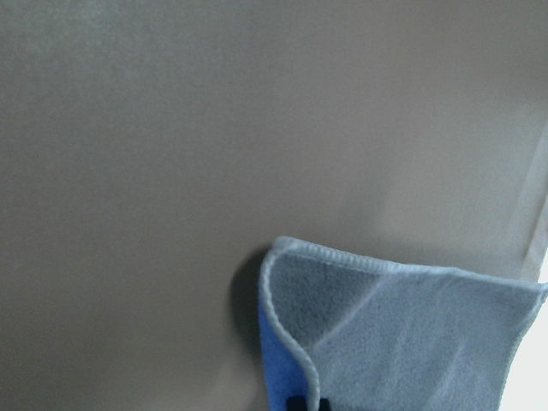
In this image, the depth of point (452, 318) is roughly 0.231 m.
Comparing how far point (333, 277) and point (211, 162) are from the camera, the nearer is point (211, 162).
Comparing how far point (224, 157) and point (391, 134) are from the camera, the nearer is point (224, 157).
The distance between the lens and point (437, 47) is 0.205 m.
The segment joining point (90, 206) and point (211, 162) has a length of 0.043 m.
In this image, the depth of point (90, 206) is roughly 0.121 m.
